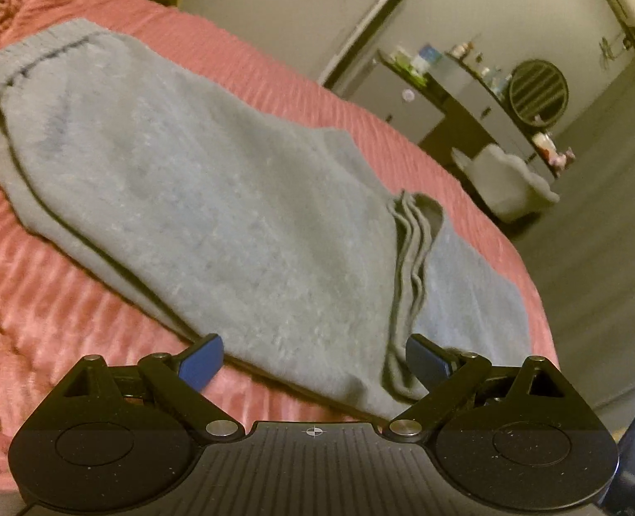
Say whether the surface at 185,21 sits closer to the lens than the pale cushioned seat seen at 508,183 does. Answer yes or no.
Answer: yes
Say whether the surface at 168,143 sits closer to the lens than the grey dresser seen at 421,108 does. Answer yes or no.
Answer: yes
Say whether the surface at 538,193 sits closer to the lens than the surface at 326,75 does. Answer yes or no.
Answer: yes
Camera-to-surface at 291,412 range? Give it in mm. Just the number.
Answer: 160
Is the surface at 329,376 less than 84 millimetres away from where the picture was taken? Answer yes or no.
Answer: no
